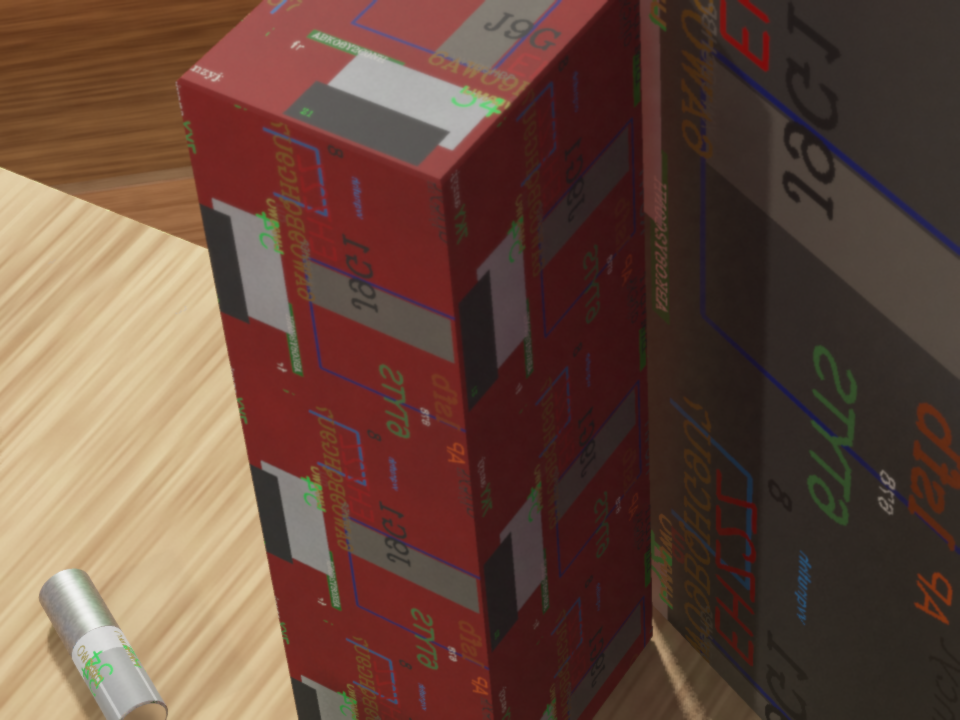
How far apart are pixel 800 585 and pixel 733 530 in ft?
0.08

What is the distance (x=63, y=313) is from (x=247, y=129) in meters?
0.28

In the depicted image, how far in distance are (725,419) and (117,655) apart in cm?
17.2

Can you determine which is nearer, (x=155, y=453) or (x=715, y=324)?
(x=715, y=324)

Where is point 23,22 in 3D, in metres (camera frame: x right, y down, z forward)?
(-0.333, -0.246, 1.844)

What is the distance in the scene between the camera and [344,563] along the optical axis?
56.0cm

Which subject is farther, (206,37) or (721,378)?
(206,37)

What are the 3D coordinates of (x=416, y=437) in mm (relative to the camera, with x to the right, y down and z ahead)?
(-13, 16, 510)

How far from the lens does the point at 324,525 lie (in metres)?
0.55

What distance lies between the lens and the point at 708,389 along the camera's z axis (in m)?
0.56

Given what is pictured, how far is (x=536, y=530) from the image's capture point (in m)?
0.55

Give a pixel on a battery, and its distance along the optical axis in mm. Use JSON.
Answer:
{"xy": [100, 648], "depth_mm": 633}

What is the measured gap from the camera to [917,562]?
51.6 cm

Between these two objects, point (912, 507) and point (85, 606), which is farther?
point (85, 606)

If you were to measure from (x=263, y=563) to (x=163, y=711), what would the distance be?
5.7cm

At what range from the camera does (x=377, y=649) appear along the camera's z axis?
22.73 inches

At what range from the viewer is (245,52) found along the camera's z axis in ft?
1.58

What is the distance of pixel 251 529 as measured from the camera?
0.68m
